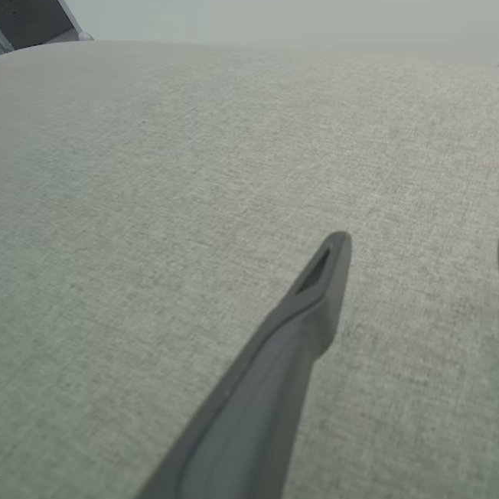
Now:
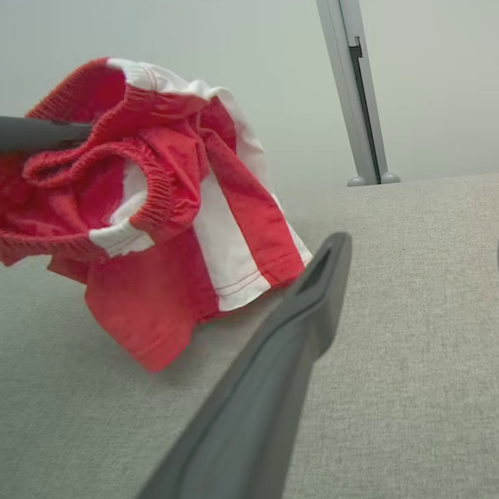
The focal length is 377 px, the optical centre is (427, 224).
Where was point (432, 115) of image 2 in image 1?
out of view
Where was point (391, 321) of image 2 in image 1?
out of view
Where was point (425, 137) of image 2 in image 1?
out of view
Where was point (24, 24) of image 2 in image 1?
out of view
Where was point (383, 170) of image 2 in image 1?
out of view
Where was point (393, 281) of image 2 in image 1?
out of view
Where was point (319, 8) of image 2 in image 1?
out of view
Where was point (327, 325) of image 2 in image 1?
on the gripper
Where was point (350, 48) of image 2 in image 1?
out of view
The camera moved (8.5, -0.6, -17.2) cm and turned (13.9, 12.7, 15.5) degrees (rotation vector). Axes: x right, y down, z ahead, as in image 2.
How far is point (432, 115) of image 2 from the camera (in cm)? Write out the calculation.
In image 1: out of view, so can't triangulate
Depth by eye ~ 70.0 cm
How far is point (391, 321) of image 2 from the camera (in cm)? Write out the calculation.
In image 1: out of view, so can't triangulate
Depth by eye ~ 26.3 cm
